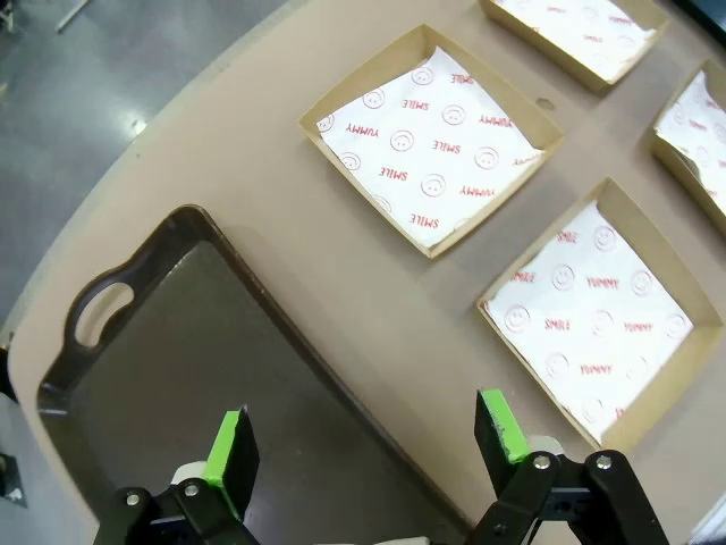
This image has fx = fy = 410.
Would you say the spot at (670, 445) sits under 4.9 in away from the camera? No
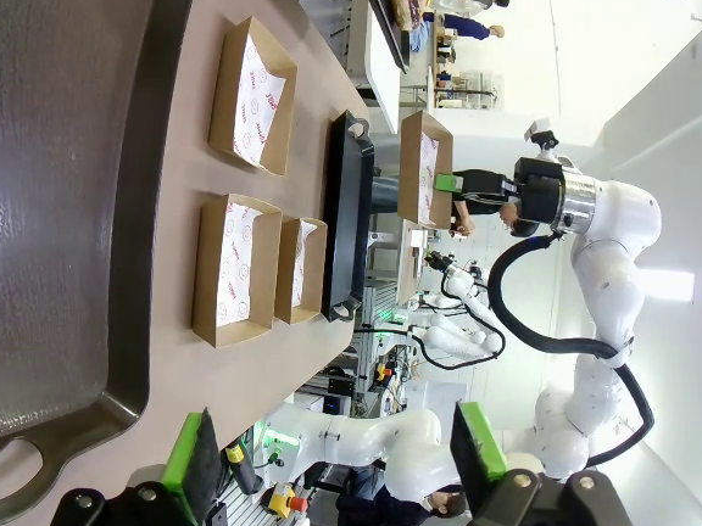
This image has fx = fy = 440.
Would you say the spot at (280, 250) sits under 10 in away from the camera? No
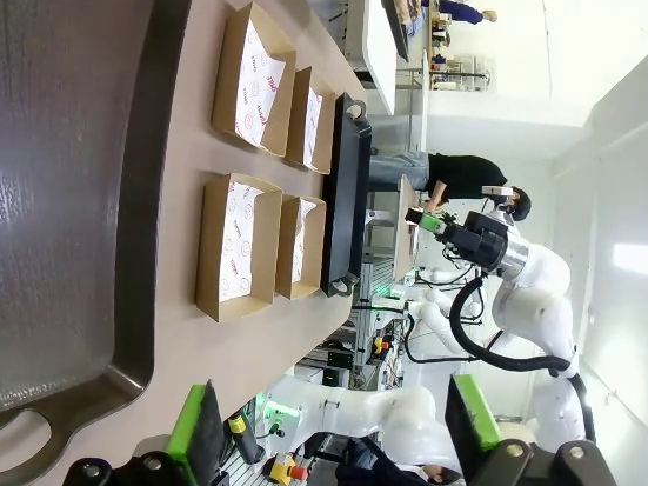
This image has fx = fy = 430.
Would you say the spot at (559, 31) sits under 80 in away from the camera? No
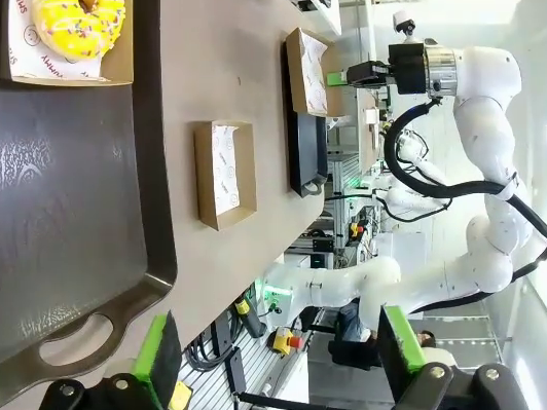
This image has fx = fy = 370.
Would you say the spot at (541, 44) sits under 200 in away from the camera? Yes
